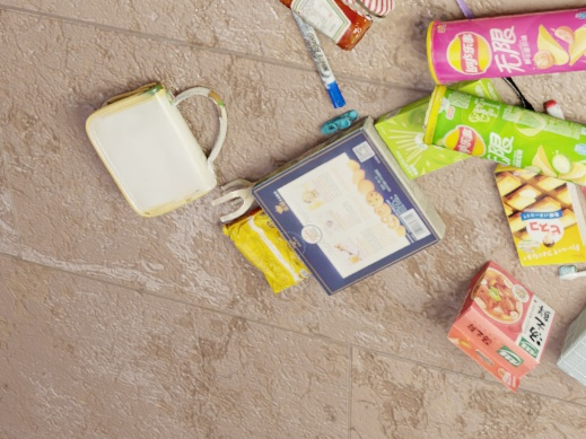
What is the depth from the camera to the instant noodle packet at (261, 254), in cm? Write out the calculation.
Edges: (241, 217), (293, 285)
Actual size across the view: about 11.7 cm
Size in the image = sqrt((293 - 241)^2 + (285 - 217)^2) = 86 px
Focal length: about 1040 px
Distance from the camera = focal length * actual size / size in the image = 1040 * 11.7 / 86 = 141.5 cm
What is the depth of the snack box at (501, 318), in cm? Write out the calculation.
Edges: (465, 295), (541, 356)
Actual size across the view: about 12.2 cm
Size in the image = sqrt((541 - 465)^2 + (356 - 295)^2) = 97 px
Distance from the camera = focal length * actual size / size in the image = 1040 * 12.2 / 97 = 130.8 cm
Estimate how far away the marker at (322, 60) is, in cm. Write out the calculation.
Edges: (297, 12), (340, 108)
Actual size across the view: about 12.7 cm
Size in the image = sqrt((340 - 297)^2 + (108 - 12)^2) = 105 px
Distance from the camera = focal length * actual size / size in the image = 1040 * 12.7 / 105 = 125.8 cm
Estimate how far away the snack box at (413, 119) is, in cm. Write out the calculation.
Edges: (388, 147), (501, 100)
Actual size across the view: about 14.6 cm
Size in the image = sqrt((501 - 388)^2 + (147 - 100)^2) = 122 px
Distance from the camera = focal length * actual size / size in the image = 1040 * 14.6 / 122 = 124.5 cm
